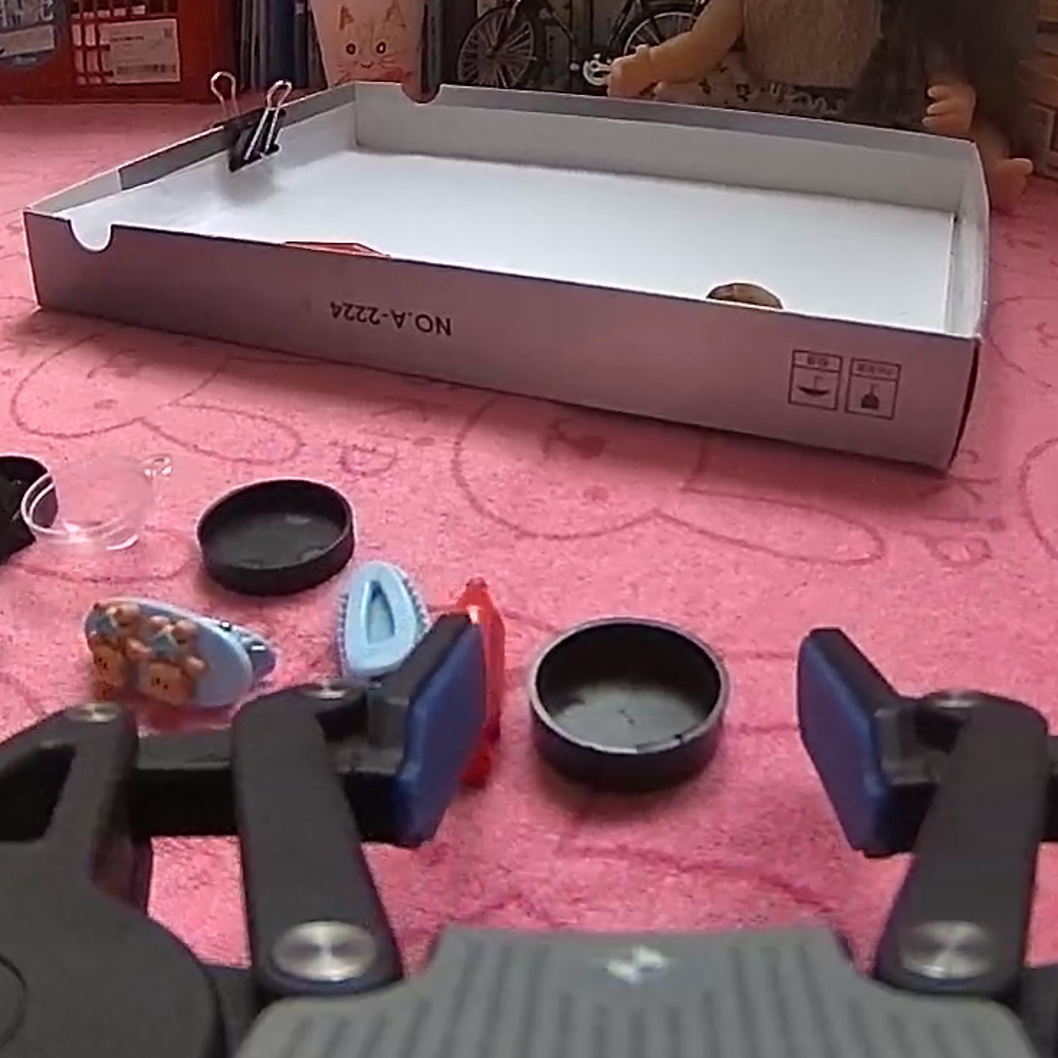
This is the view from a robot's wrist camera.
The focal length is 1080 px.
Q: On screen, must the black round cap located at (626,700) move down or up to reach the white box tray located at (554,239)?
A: Up.
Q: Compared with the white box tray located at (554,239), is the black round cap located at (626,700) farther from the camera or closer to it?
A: Closer.
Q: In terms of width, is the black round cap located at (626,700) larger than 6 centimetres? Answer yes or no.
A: No.
